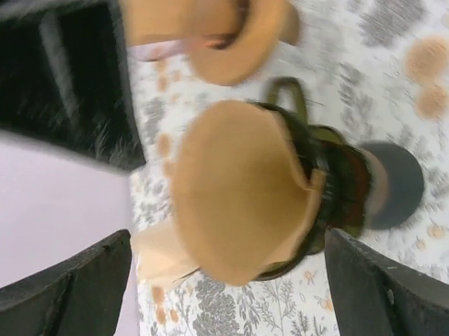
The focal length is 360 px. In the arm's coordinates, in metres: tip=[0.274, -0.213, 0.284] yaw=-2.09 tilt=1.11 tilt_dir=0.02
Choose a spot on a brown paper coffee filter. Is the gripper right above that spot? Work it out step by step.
Brown paper coffee filter: pixel (246, 201)
Spot straight below the gripper: (296, 232)
Gap right in the picture ~ -0.055 m
Gap up in the picture ~ 0.014 m
Picture right, in the arm's axes = (cos(yaw), sin(yaw)) = (cos(-2.09), sin(-2.09)) = (-0.496, -0.868)
Picture up, in the arm's axes = (-sin(yaw), cos(yaw)) = (0.868, -0.496)
Move = gap right * picture right + gap up * picture up = -0.055 * (-0.496, -0.868) + 0.014 * (0.868, -0.496) = (0.039, 0.041) m
New position = tip + move = (0.274, -0.213) + (0.039, 0.041) = (0.313, -0.172) m
Distance to move = sqrt(0.039**2 + 0.041**2) = 0.057 m
Lined up (within 0.02 m)? 0.057 >= 0.02, so no
